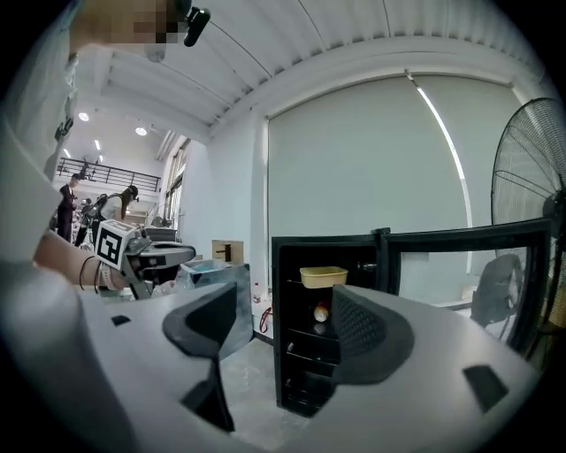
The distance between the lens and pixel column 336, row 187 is 103.8 cm.
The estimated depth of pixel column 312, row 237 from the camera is 42.3 cm.
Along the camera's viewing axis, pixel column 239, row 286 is 103.3 cm out.
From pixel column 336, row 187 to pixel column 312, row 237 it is 78.6 cm.
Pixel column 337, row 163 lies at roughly 103.8 cm from the camera.
